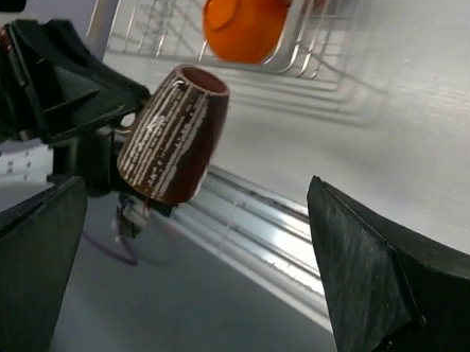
1. Is the small dark cup too wide to fit between gripper fingers that open to 30 mm?
Yes
2. Seen in the photo, is the small dark cup positioned left or right of the smooth orange bowl at (245, 15)?
Left
3. Considering only the image's vertical axis, to reach the smooth orange bowl at (245, 15), which way does the small dark cup need to move?
Up
4. camera-relative depth of the smooth orange bowl at (245, 15) versus the small dark cup: farther or closer?
Farther
